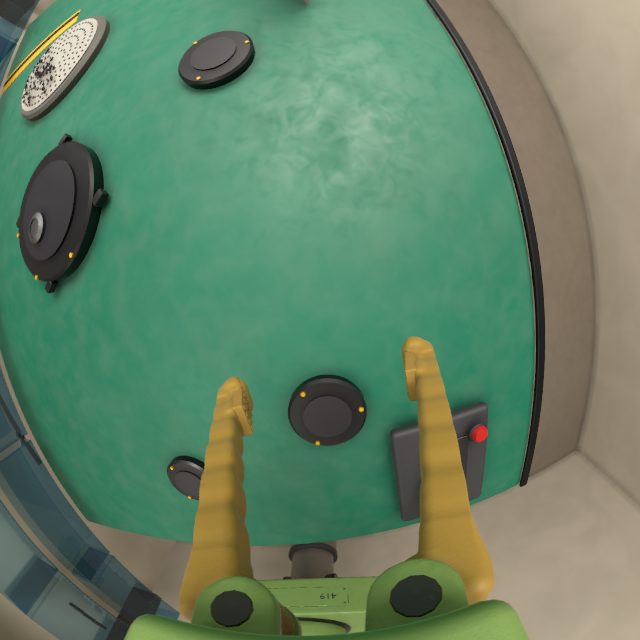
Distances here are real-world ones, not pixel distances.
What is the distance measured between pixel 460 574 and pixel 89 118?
67.4 centimetres

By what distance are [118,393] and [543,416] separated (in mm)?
1904

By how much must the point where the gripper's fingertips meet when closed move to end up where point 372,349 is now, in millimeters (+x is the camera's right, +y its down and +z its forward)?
(67, 5, 197)

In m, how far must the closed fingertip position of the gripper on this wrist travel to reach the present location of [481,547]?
0.137

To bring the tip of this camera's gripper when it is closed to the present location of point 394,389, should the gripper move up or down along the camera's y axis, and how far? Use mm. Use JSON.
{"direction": "down", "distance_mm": 64}

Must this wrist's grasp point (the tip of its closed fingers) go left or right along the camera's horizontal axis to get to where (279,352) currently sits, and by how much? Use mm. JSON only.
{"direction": "left", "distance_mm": 57}

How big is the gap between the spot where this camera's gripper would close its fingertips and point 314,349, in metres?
0.199

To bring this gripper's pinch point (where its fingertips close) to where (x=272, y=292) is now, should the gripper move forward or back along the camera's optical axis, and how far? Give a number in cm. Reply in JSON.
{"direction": "forward", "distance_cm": 18.5}

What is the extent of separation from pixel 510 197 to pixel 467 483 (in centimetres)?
47.3

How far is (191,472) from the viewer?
1.293ft

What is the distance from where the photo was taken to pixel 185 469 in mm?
394

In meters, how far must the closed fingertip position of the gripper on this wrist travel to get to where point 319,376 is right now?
0.204

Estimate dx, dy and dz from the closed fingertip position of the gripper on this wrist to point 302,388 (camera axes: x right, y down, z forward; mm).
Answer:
(-26, 56, 192)

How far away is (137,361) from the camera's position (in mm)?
377

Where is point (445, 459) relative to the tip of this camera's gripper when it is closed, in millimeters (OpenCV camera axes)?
(32, 5, -103)

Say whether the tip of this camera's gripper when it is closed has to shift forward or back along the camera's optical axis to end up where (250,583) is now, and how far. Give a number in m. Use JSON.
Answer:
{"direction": "back", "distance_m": 0.132}

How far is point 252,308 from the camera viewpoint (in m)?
0.359

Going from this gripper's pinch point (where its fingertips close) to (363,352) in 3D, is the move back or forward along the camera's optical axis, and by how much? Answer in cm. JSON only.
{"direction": "forward", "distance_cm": 19.8}

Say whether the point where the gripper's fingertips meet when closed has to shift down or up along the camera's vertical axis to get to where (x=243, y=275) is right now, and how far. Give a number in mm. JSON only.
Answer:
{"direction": "up", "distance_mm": 92}

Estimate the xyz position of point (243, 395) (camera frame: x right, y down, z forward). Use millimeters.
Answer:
(-43, 43, 151)
